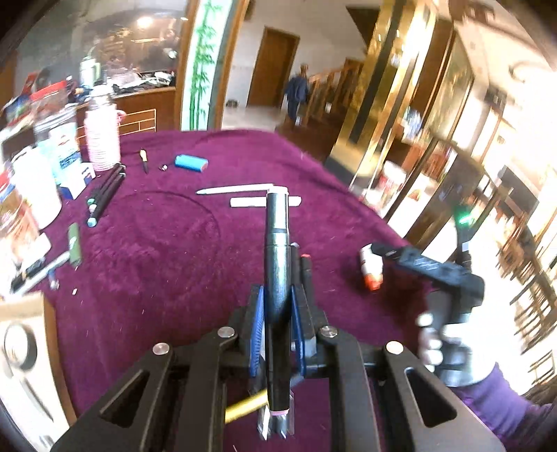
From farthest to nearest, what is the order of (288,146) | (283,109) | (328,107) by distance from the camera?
(283,109) → (328,107) → (288,146)

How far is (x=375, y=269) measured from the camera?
27.9 cm

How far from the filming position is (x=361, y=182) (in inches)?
82.71

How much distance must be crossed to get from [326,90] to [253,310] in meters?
3.74

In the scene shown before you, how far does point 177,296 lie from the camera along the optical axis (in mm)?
210

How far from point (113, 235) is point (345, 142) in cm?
227.5

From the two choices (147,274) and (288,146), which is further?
(288,146)

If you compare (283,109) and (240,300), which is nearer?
(240,300)

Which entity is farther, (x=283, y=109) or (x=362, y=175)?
(x=283, y=109)

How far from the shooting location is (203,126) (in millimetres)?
1206

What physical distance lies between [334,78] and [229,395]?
3826 millimetres

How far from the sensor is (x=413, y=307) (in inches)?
10.35

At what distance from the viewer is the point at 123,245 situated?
0.23m

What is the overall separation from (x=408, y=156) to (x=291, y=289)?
285.6cm

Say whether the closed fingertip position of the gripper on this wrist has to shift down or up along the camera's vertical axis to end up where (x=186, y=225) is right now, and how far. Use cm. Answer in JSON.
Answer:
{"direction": "up", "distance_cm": 4.6}

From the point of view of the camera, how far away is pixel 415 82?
1400 mm

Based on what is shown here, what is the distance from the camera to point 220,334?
7.4 cm

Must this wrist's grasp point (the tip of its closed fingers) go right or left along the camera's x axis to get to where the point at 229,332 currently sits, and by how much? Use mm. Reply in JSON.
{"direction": "left", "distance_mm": 18}

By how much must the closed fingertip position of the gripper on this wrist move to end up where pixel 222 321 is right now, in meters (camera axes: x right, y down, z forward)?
(-0.056, 0.056, 0.073)

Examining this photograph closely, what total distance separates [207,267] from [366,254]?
0.22 m

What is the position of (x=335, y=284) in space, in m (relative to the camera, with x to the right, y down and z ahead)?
(0.077, 0.067, 0.272)

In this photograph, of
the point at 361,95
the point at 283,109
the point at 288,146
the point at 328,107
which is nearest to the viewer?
the point at 288,146

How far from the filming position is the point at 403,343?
0.22m

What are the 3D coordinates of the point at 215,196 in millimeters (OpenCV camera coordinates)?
(-106, -64, 353)

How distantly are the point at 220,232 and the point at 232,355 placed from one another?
0.794ft

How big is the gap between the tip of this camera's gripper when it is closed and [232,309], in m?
0.11

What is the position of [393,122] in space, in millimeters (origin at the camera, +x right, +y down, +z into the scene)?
(1173, -1128, 1712)
